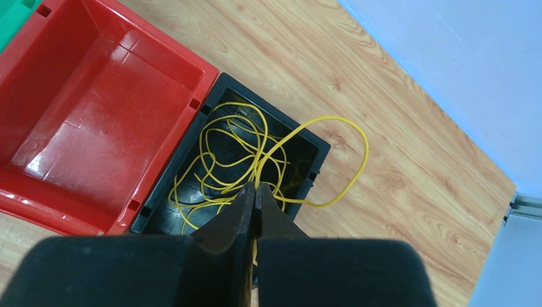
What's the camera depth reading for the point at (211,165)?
294 mm
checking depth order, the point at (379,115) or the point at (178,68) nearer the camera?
the point at (178,68)
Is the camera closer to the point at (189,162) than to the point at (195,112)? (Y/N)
N
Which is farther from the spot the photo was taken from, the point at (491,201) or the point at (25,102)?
the point at (491,201)
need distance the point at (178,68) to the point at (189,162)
95 mm
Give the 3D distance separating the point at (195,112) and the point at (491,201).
514 mm
